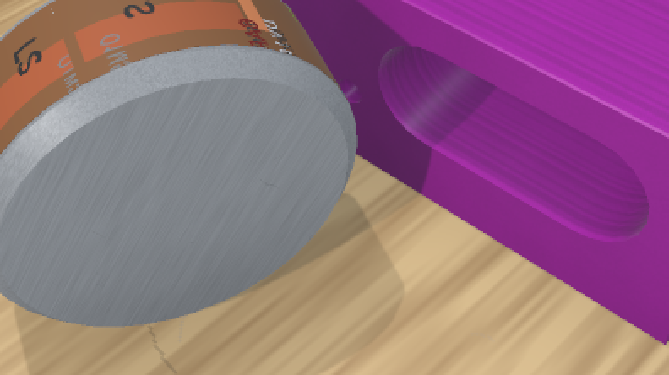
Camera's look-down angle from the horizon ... 52°
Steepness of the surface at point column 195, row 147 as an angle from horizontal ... 90°
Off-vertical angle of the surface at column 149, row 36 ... 88°
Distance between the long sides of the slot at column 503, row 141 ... 32mm
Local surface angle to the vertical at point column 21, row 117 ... 55°
